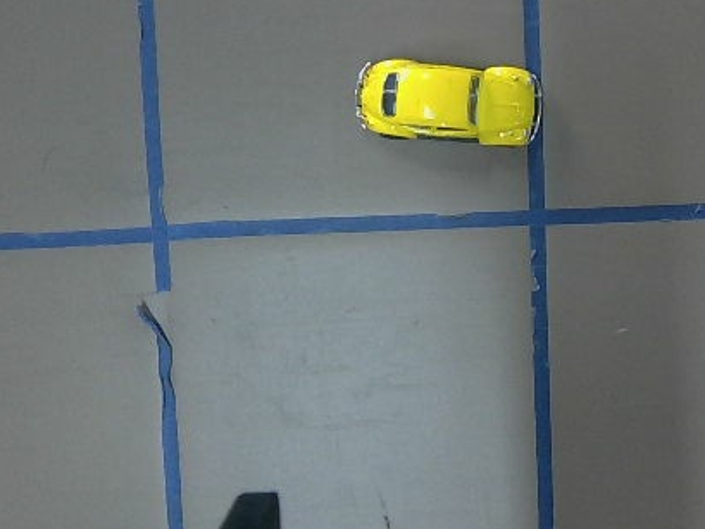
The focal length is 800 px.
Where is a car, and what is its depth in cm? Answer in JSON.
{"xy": [447, 102], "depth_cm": 46.3}
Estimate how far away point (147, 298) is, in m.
0.510
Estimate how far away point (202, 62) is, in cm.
50.0
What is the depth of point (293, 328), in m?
0.510
